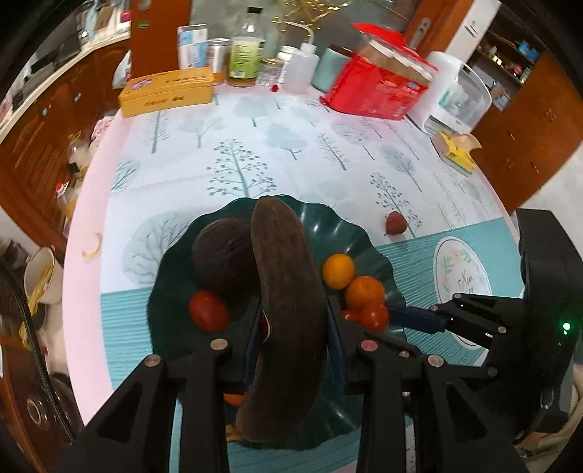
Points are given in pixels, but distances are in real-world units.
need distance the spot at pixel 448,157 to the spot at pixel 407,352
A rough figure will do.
Roughly 58 centimetres.
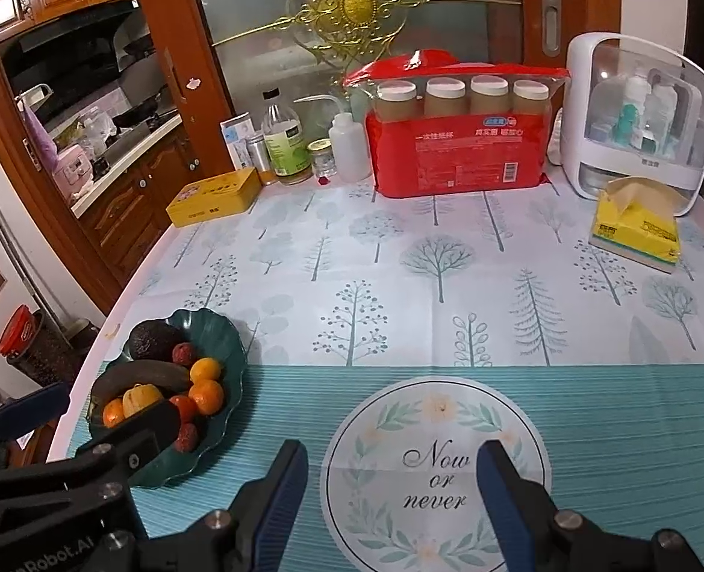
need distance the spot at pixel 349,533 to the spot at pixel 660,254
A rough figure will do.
Roughly 50 centimetres.
